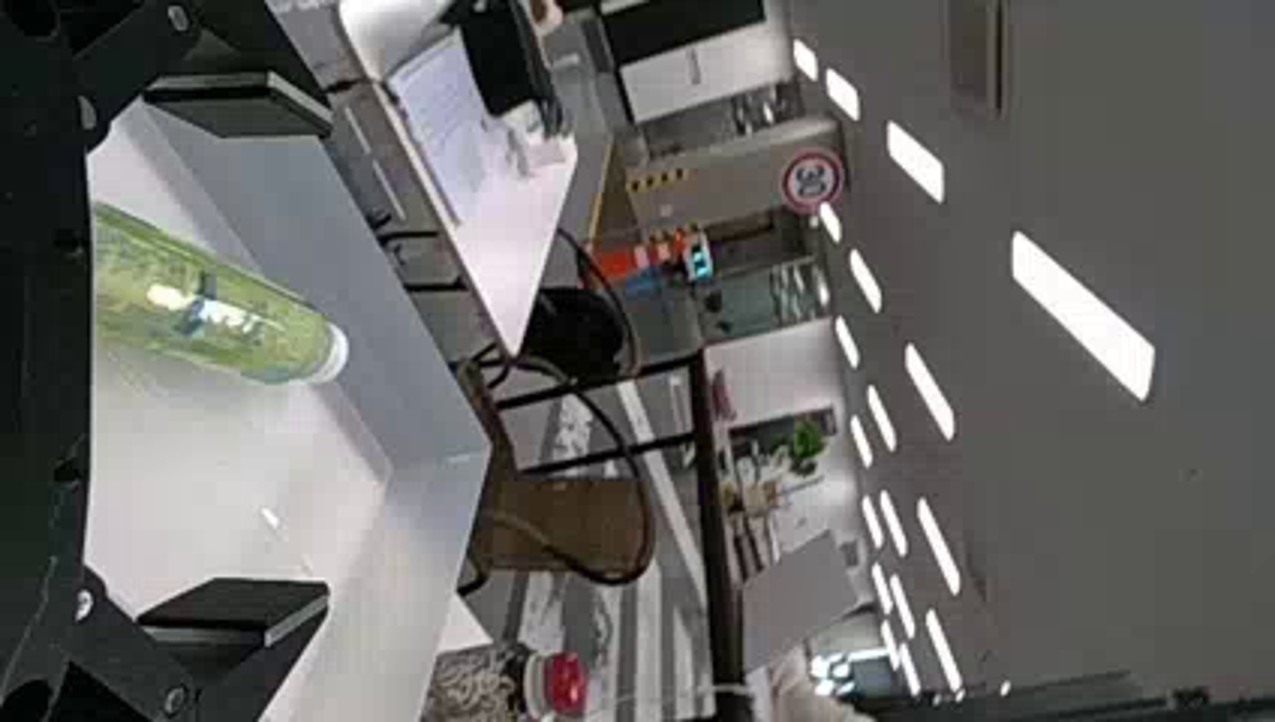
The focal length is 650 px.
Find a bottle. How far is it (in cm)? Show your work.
Pixel: (184, 308)
Opposite edges: (184, 358), (228, 266)
Apparent size = √((228 − 184)² + (358 − 266)²) = 102 px
Physical size ≈ 5.0 cm
Distance from the camera = focal length × physical size / apparent size = 650 × 5.0 / 102 = 31.9 cm
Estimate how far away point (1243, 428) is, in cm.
234.5
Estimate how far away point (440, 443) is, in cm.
51.0
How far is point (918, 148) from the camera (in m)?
4.818
